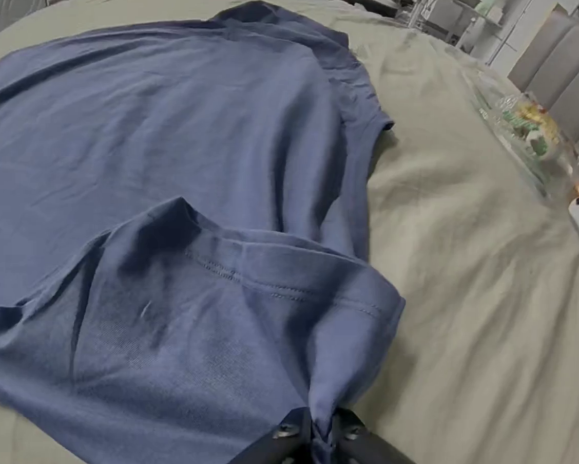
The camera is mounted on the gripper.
nearer the camera, the spot at [321, 51] or the spot at [372, 164] ... The spot at [372, 164]
closer one (the spot at [562, 371], the spot at [128, 105]) ... The spot at [562, 371]
farther from viewpoint the spot at [506, 61] vs the spot at [107, 391] ... The spot at [506, 61]
sensor-to-spot at [394, 111] distance ... 30.4 cm
the spot at [107, 391] to the spot at [128, 105] dist ... 23.4 cm
